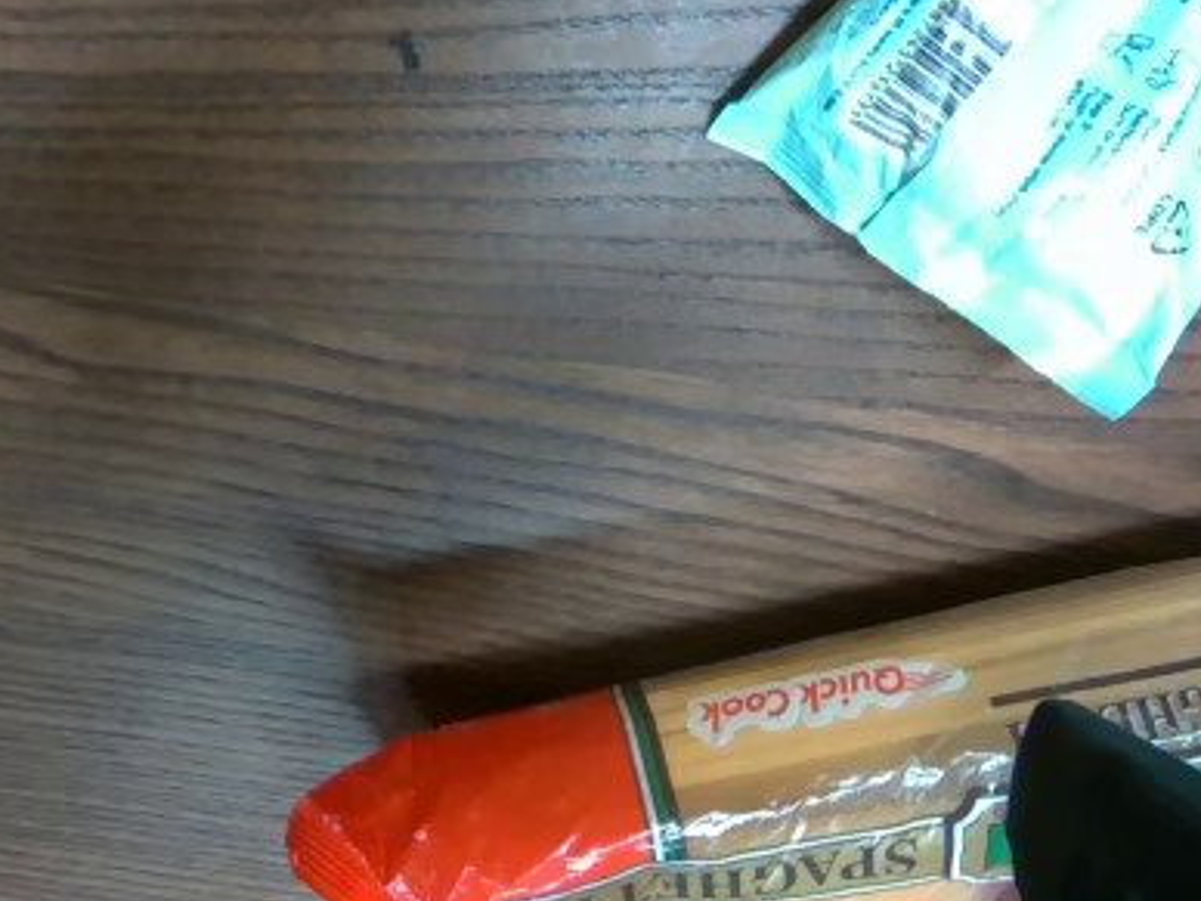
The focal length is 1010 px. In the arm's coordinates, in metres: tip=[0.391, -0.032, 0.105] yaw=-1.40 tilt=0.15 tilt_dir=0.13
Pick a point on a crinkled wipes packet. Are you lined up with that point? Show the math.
Crinkled wipes packet: pixel (1029, 109)
Where the gripper would land: (458, 400)
Gap right in the picture ≈ 0.090 m
Gap up in the picture ≈ 0.058 m
Picture right, in the arm's axes = (cos(yaw), sin(yaw)) = (cos(-1.40), sin(-1.40)) = (0.170, -0.985)
Picture up, in the arm's axes = (-sin(yaw), cos(yaw)) = (0.985, 0.170)
Move = gap right × picture right + gap up × picture up = 0.090 × (0.170, -0.985) + 0.058 × (0.985, 0.170) = (0.072, -0.079) m
Target = tip + move = (0.391, -0.032) + (0.072, -0.079) = (0.463, -0.111) m
Length of the move = √(0.072² + (-0.079)²) = 0.107 m
Lined up (within 0.02 m)? 0.107 ≥ 0.02, so no
